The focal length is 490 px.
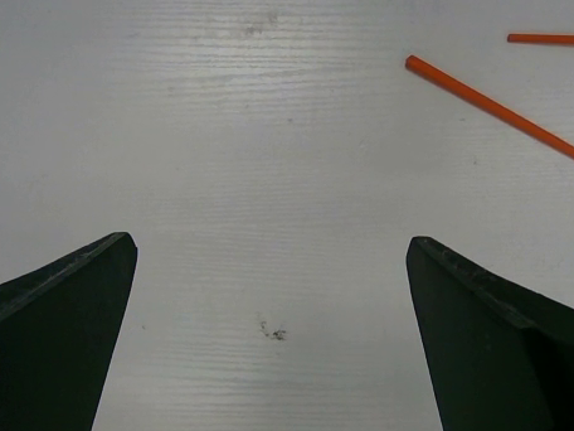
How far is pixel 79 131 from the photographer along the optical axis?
30.2cm

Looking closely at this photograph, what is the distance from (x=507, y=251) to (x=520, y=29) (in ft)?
0.428

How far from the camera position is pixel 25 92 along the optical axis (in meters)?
0.303

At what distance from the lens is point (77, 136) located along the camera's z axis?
30.2cm

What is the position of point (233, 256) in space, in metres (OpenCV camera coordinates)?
(-0.032, 0.024, 0.300)

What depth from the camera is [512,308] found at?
0.090m

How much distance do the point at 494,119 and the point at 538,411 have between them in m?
0.242

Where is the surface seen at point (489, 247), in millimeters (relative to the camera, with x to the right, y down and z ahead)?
(119, 19, 290)

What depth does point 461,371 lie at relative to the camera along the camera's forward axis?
0.355 ft

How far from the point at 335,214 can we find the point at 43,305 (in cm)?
21.3

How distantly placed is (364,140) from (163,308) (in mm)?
159

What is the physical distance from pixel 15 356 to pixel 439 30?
27.5cm

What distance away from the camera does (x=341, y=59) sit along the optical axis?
289 mm

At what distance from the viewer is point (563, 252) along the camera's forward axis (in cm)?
28.8

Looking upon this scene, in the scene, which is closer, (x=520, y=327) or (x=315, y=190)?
(x=520, y=327)

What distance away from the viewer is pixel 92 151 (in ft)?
0.991

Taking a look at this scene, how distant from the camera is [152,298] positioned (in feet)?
1.001

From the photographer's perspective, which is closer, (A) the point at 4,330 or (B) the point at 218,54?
(A) the point at 4,330

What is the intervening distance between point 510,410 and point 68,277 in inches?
3.56

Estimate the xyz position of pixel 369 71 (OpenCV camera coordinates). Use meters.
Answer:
(0.049, -0.086, 0.288)

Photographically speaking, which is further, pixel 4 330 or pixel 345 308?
pixel 345 308
